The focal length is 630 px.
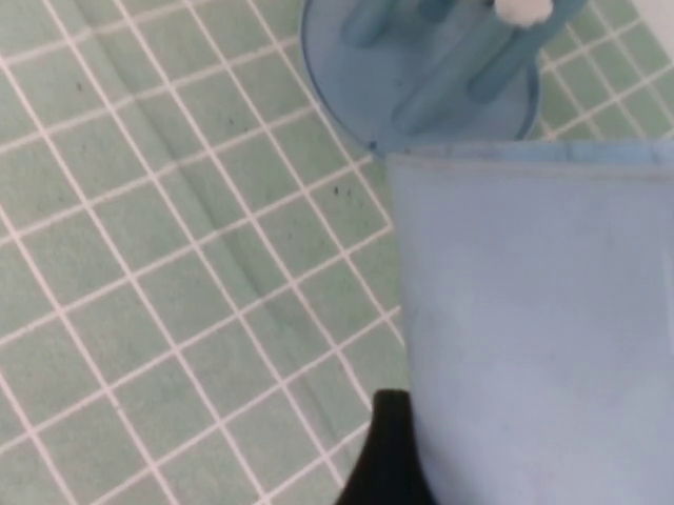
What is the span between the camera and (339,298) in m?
0.39

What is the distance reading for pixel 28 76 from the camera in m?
0.36

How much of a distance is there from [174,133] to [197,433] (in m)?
0.17

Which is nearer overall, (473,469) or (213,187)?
(473,469)

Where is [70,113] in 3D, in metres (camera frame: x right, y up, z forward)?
(-0.146, 0.084, 0.362)

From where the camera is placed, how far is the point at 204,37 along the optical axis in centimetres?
40.4

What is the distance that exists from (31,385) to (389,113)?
27.5 centimetres

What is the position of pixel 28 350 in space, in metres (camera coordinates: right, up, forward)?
(-0.151, -0.045, 0.324)

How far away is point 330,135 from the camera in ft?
1.37

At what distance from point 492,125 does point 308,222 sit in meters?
0.17

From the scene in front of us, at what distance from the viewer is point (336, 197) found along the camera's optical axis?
0.41 metres

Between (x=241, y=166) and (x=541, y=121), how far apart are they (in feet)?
0.79

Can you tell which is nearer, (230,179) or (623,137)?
(230,179)

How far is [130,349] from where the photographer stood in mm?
339

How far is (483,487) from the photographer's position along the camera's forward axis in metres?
0.08

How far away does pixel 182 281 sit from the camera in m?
0.36

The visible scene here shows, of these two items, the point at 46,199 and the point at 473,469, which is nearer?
the point at 473,469
